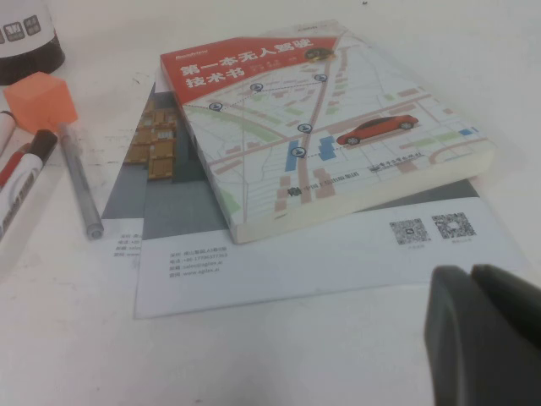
Prompt: How much distance separates the camera from pixel (484, 238), in inches?
Response: 11.9 inches

Prompt: Is pixel (498, 307) farther from the camera than pixel (241, 178), or is it the other way around?
Response: pixel (241, 178)

Prompt: How far is pixel (258, 65) from where the picture was taken, in inches?
Response: 17.7 inches

Prompt: How far is pixel (513, 260) from where the picture was taken, in inches?
Response: 11.3 inches

Prompt: How far does the camera sit from pixel (477, 166), in inches?
Response: 13.2 inches

Prompt: How long would a straight line from pixel (477, 166) to pixel (498, 307) be, in inches?
Response: 10.7 inches

